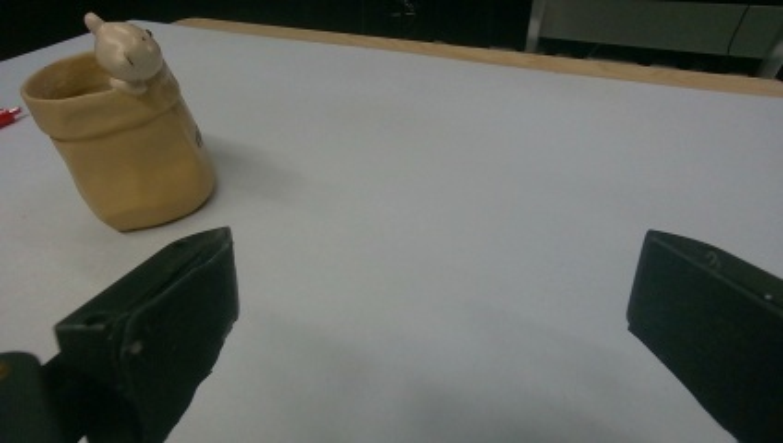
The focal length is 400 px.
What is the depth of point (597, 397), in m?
0.147
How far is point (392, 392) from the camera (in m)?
0.152
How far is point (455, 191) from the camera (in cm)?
24.2
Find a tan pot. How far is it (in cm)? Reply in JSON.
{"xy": [126, 137], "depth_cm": 19.7}
